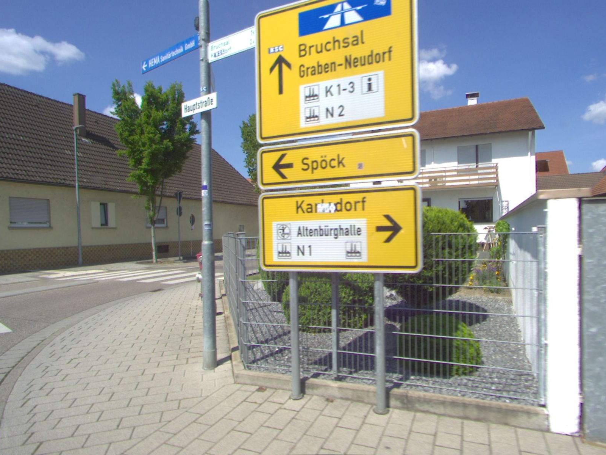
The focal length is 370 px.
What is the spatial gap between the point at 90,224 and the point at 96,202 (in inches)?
46.2

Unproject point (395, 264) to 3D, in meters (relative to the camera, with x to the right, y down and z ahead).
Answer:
(0.69, 0.26, 2.70)

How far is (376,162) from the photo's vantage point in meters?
2.76

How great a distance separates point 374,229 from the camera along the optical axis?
9.10 ft

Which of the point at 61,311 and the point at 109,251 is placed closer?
the point at 61,311

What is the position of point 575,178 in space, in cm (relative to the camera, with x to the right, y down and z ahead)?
(2792, -489, 3649)

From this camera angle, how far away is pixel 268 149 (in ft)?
10.7

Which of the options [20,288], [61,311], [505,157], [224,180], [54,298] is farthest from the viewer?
[224,180]

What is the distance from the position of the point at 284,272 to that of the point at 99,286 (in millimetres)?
9957

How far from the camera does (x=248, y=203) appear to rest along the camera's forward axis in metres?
32.5

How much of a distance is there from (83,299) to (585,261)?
392 inches

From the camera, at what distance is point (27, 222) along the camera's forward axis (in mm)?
17394

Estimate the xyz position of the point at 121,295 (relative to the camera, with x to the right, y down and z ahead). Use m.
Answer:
(-4.66, 1.70, 9.89)

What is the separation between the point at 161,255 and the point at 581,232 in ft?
79.0

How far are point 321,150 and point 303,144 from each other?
0.50 metres

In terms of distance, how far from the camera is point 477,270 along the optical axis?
4.97 meters

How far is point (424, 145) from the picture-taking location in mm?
2833

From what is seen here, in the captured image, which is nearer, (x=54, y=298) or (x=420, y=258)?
(x=420, y=258)

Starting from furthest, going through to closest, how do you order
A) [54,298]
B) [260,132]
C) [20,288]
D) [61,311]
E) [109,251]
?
[109,251] > [20,288] > [54,298] > [61,311] > [260,132]

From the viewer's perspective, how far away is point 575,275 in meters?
2.46

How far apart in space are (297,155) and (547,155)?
2169 inches

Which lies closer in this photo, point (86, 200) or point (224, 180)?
point (86, 200)

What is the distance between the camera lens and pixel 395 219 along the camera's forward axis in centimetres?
271
